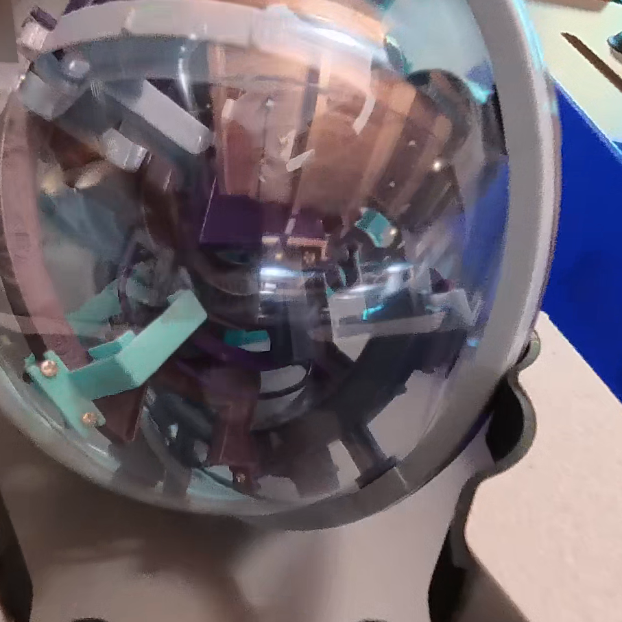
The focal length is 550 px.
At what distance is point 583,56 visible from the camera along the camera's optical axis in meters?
0.634

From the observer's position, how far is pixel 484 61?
10.5 centimetres

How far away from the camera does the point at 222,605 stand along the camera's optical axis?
16.6cm

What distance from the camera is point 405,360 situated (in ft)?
0.358

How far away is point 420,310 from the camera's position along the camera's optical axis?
0.108m

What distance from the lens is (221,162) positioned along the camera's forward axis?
0.102 m

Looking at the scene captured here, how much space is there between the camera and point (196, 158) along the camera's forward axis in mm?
102

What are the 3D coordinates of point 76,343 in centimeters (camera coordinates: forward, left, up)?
(10.5, 4.8, -0.7)

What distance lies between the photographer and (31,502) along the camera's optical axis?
6.61 inches

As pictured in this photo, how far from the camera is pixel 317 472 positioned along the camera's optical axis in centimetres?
11.3
